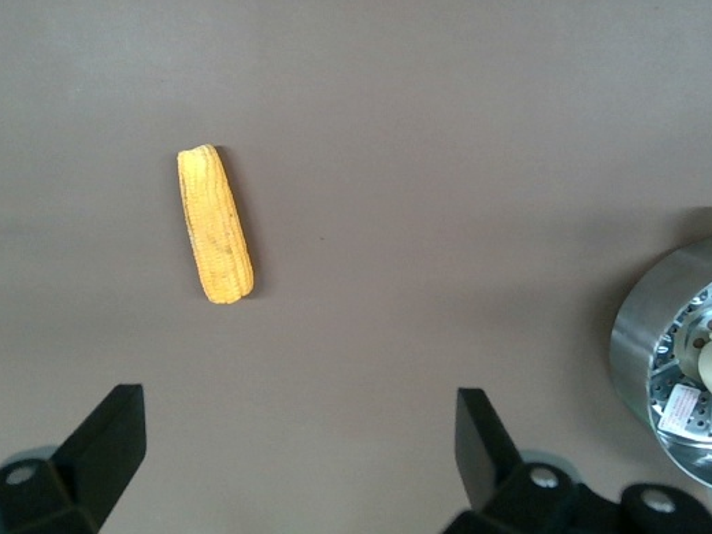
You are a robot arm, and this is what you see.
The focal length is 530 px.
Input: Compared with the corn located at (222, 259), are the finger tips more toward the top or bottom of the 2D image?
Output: bottom
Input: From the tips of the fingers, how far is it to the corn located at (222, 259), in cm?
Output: 35.7 centimetres
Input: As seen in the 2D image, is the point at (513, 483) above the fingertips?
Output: no
